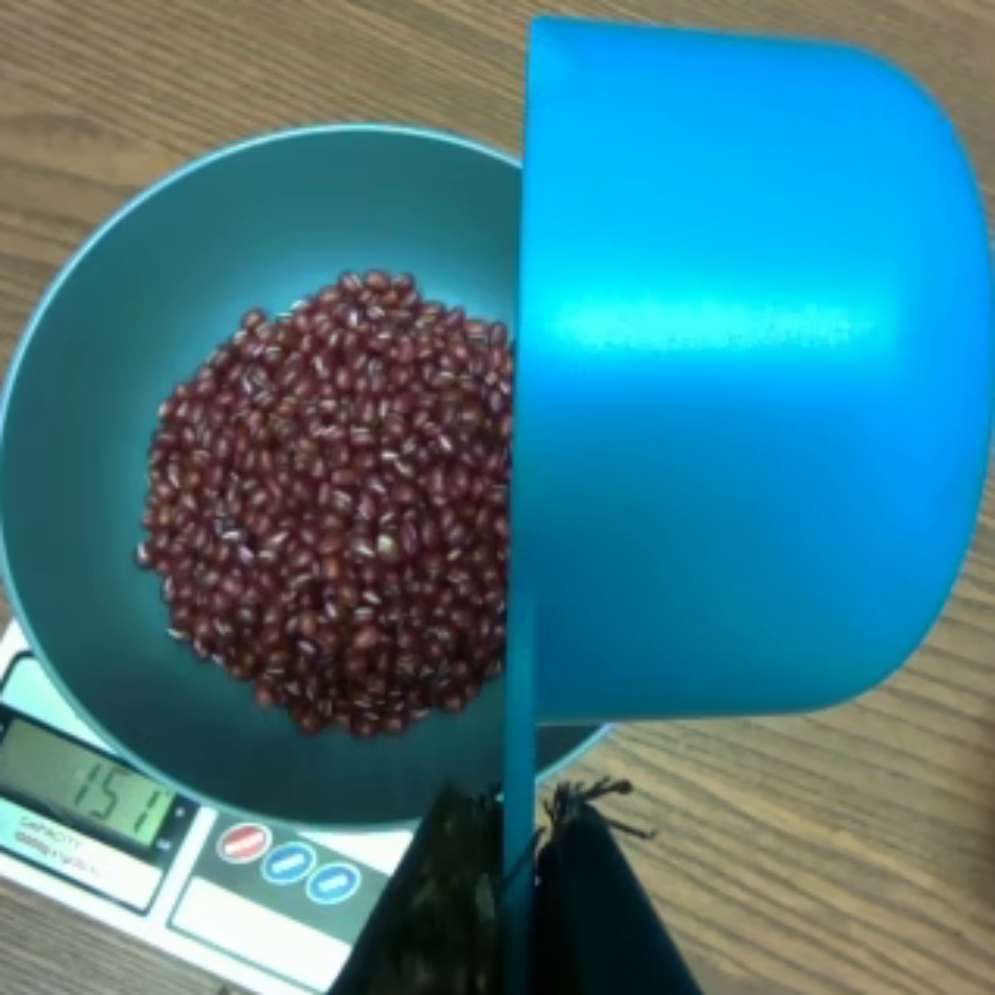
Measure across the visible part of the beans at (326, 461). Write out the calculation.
Physical size ≈ 12.7 cm
Endpoints: (317, 732), (332, 282)
Size in the image = √((332 - 317)² + (732 - 282)²) = 450 px
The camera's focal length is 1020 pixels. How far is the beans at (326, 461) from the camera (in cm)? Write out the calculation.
Depth = focal length · physical size / size in the image = 1020 · 12.7 / 450 = 28.8 cm
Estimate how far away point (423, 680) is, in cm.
27.7
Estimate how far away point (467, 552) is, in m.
0.28
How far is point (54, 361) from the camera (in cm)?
23.9
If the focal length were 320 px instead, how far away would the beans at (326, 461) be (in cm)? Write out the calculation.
Depth = focal length · physical size / size in the image = 320 · 12.7 / 450 = 9.0 cm
